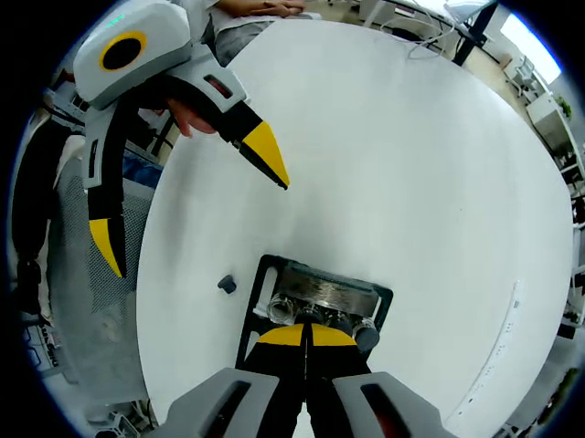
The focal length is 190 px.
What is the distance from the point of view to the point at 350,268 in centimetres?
18.5

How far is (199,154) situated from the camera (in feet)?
0.692

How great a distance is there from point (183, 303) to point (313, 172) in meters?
0.218

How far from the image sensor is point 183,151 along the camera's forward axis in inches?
8.43

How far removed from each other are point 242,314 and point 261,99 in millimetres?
270

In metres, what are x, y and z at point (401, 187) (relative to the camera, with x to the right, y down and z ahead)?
(0.109, -0.048, 0.189)

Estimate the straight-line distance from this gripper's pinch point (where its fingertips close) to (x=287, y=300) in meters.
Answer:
0.023

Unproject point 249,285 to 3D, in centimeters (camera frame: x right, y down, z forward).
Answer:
(-5.4, 5.6, 19.1)

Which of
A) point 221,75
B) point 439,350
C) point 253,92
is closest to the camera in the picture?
point 221,75

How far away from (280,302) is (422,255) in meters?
0.155

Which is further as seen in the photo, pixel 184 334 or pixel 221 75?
pixel 184 334

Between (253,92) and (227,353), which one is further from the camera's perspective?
(253,92)

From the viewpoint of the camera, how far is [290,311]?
0.138m

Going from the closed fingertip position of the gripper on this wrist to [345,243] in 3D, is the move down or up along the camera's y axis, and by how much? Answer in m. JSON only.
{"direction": "up", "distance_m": 0.050}

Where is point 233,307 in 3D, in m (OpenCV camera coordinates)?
(-0.074, 0.082, 0.190)

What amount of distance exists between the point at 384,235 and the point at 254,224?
0.134 metres

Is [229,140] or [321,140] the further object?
[321,140]

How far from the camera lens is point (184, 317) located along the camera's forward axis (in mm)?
193

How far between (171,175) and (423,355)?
0.401 meters

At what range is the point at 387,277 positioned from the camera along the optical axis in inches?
7.15

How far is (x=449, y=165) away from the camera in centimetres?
18.7

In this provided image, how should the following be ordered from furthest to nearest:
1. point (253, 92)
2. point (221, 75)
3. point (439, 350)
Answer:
point (253, 92) > point (439, 350) > point (221, 75)

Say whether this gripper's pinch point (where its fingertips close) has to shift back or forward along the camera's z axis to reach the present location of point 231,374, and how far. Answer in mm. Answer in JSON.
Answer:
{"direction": "back", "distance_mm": 74}

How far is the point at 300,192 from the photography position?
0.196 m

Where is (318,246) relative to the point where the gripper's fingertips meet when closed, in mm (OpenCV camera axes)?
(12, -47, 64)

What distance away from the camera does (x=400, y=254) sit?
0.600 ft

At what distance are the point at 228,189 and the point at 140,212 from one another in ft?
0.518
